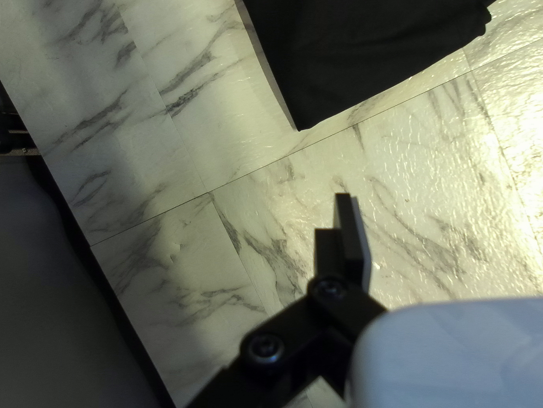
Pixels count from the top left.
Q: Give me the range from the camera to pixel [332, 271]. Measure in inches.
A: roughly 4.5 inches
Q: Give me the range from the camera to pixel [106, 115]. Measure in inches.
A: roughly 18.5 inches
Q: Give me the range from the camera to pixel [366, 137]. Measure in inches.
A: roughly 17.1 inches
Q: Give me the range from the camera to pixel [391, 152]. Measure in inches.
A: roughly 17.1 inches
Q: Give me the range from the camera to pixel [471, 75]. Measure in inches.
A: roughly 16.3 inches
